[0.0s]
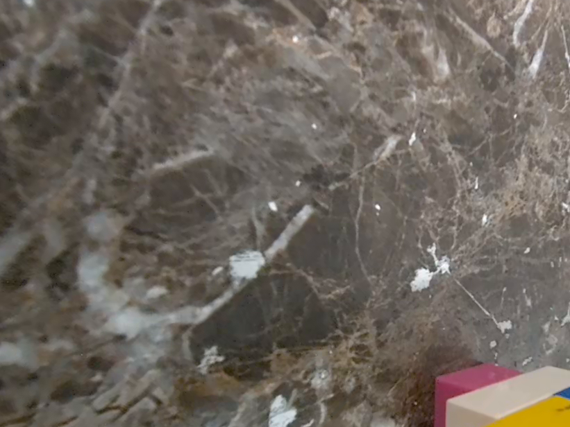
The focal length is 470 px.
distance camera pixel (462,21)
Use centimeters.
16.6 centimetres, roughly.

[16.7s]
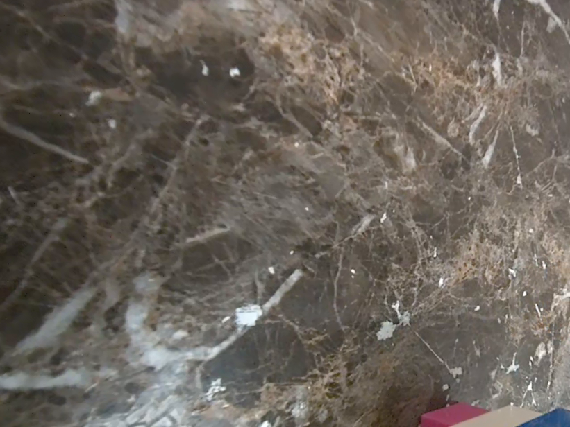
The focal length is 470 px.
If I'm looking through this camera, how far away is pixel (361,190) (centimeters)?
Around 18.4 centimetres.

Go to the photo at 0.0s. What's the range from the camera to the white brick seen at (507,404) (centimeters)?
Somewhere near 12.3 centimetres.

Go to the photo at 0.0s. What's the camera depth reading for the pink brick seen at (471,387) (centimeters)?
The depth is 14.1 centimetres.

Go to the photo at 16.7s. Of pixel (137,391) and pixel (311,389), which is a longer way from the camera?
I'd go with pixel (311,389).

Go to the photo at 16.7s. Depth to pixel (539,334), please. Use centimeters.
Pixel (539,334) sits about 26.2 centimetres away.

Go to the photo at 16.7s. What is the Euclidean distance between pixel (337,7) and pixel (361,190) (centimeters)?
approx 6.2 centimetres

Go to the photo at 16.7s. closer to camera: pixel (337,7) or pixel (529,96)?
Pixel (337,7) is nearer the lens.

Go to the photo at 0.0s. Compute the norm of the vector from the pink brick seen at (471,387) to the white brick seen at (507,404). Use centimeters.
1.8 centimetres or so.

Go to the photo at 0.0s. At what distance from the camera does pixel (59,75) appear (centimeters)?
10.6 centimetres.

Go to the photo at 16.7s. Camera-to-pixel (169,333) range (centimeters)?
That's 14.1 centimetres.

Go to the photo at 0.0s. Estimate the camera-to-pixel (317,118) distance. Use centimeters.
It's 13.5 centimetres away.

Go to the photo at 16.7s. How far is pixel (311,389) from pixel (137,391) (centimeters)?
Just about 5.8 centimetres.

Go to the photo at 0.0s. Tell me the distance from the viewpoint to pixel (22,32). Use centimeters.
That's 10.4 centimetres.

